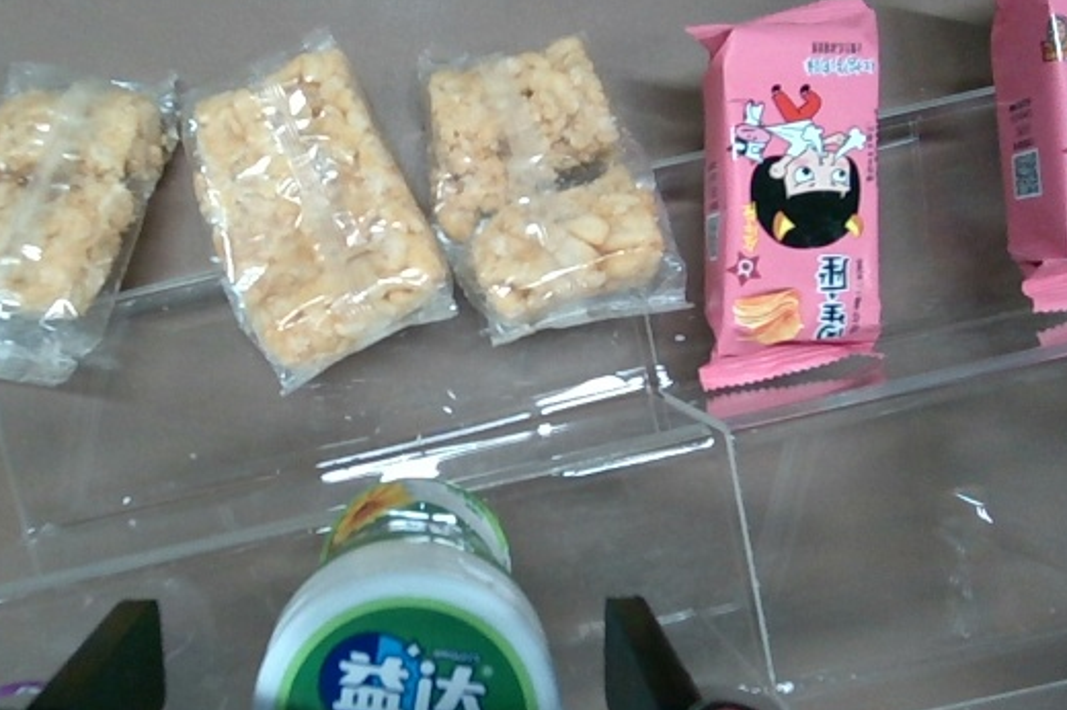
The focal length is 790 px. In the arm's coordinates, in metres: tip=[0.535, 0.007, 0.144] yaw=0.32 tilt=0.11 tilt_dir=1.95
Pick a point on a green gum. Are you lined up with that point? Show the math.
Green gum: pixel (407, 690)
Where the gripper would land: (390, 609)
Offset right in the picture ≈ 0.004 m
Offset up in the picture ≈ -0.007 m
Picture right, in the arm's axes = (cos(yaw), sin(yaw)) = (cos(0.32), sin(0.32)) = (0.949, 0.315)
Picture up, in the arm's axes = (-sin(yaw), cos(yaw)) = (-0.315, 0.949)
Move = offset right × picture right + offset up × picture up = 0.004 × (0.949, 0.315) + (-0.007) × (-0.315, 0.949) = (0.006, -0.005) m
Goal = tip + move = (0.535, 0.007) + (0.006, -0.005) = (0.541, 0.002) m
Distance to move = √(0.006² + (-0.005)²) = 0.008 m
Lined up (within 0.02 m)? 0.008 < 0.02, so yes
